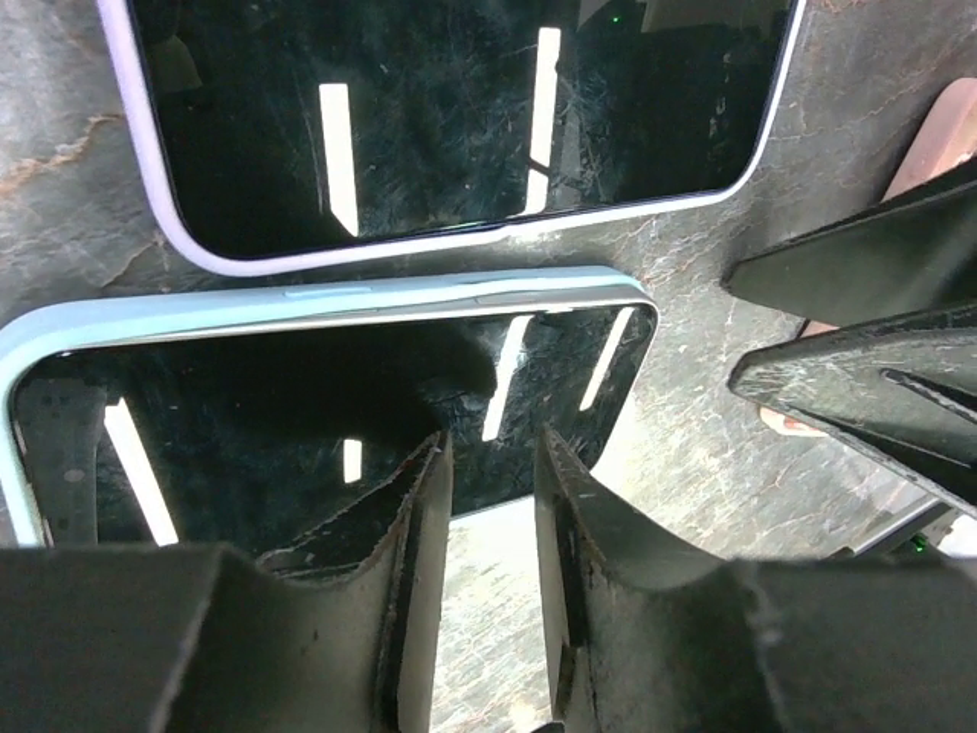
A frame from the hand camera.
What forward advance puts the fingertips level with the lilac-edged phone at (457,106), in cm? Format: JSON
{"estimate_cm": 3.1}
